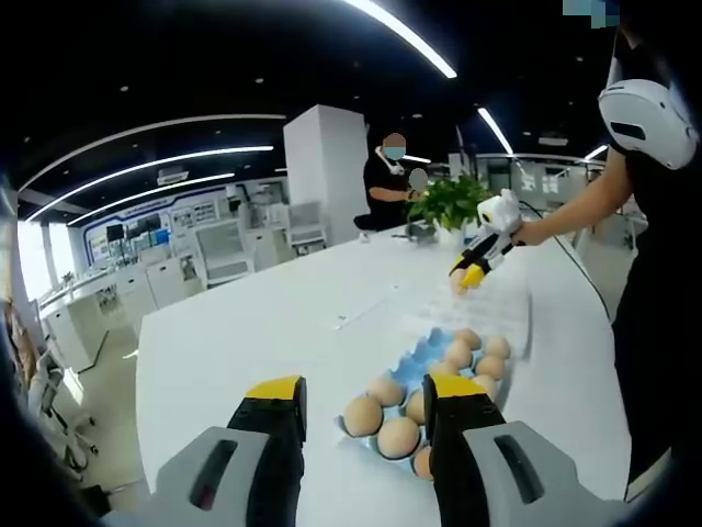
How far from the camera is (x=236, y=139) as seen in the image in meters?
3.72

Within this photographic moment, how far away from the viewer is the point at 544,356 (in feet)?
0.90

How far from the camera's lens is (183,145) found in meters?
3.05

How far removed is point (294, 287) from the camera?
28.06 inches

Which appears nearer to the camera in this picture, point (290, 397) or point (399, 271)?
point (290, 397)

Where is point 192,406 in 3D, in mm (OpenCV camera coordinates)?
(-263, 219, 246)

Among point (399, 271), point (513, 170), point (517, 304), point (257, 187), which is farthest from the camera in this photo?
point (257, 187)

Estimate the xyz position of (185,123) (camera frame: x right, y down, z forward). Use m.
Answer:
(-2.797, -2.325, 2.402)

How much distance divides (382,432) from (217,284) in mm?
1865

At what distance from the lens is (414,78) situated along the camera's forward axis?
2540 millimetres

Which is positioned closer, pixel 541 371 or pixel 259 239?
pixel 541 371

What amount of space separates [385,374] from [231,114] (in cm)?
417.9

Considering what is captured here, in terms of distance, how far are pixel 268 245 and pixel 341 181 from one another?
1.53 metres

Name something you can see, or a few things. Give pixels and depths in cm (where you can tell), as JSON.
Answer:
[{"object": "person", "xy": [658, 253]}, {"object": "white tray", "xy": [510, 310]}, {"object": "blue egg tray", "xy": [422, 354], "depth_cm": 32.1}, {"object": "potted plant", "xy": [450, 203], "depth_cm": 84.6}]

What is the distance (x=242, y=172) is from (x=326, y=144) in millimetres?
3984

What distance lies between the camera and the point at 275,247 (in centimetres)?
260.1

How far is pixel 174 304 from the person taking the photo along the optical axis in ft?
2.11

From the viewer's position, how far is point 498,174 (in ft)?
16.49
